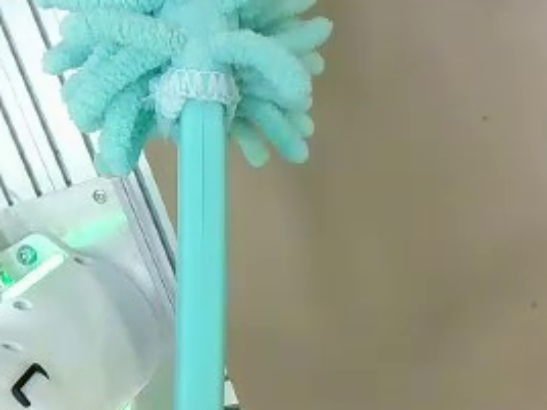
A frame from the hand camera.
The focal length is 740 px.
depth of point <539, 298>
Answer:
Point <539, 298> sits about 37.8 centimeters away.
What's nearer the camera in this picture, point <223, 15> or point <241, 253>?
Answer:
Pretty sure it's point <223, 15>.
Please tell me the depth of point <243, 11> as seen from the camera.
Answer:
Its depth is about 15.0 centimeters.
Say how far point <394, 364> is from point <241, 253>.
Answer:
About 10.7 centimeters.
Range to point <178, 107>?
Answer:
It's 14.1 centimeters away.
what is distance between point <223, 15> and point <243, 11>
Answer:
Around 0.6 centimeters.
